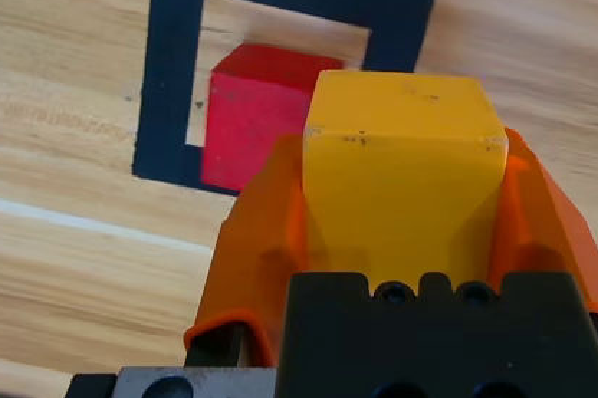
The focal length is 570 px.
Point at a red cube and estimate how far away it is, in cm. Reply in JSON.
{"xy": [260, 95], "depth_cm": 17.7}
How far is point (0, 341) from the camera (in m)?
0.270
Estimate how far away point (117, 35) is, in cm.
21.3
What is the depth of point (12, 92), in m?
0.224
